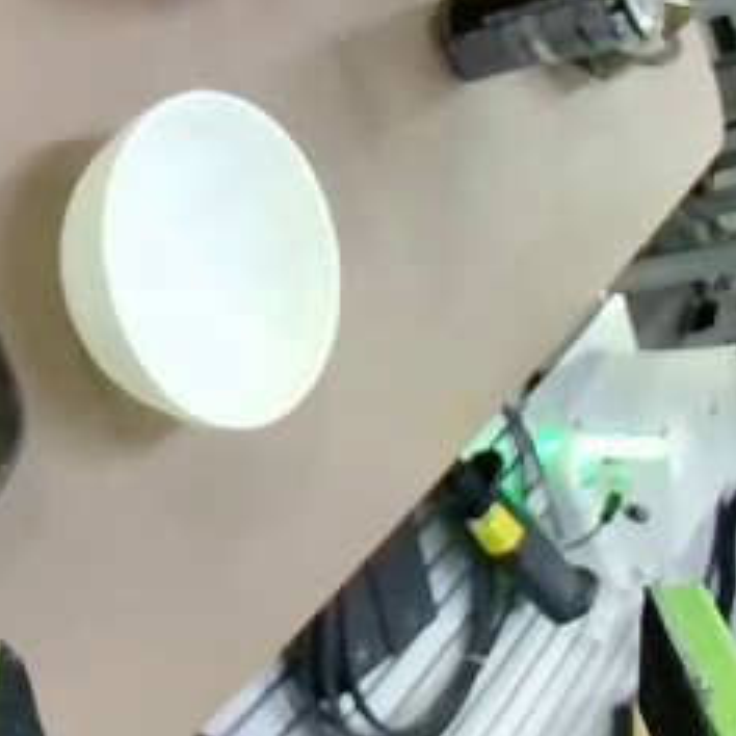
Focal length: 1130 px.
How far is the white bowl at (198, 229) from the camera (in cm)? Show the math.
True size ≈ 10.8 cm
Edges: (201, 92), (201, 422)
Size in pixels = 422 − 92 = 330 px
Distance from the camera = focal length × true size / size in pixels = 1130 × 10.8 / 330 = 37.0 cm
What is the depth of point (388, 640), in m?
0.69
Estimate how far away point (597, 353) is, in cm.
97.1
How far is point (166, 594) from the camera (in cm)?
38.4
